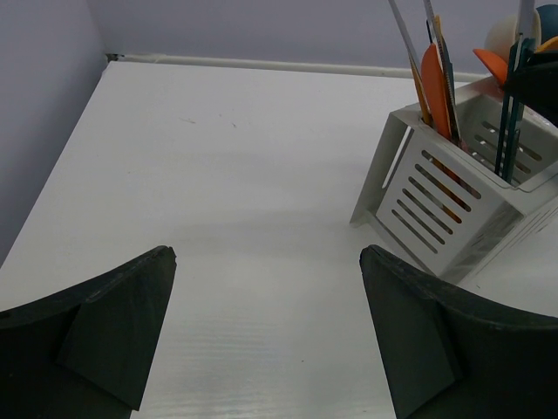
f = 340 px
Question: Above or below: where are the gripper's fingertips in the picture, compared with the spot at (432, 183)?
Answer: below

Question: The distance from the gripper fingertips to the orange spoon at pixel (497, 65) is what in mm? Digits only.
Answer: 217

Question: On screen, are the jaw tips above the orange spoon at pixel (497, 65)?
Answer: no

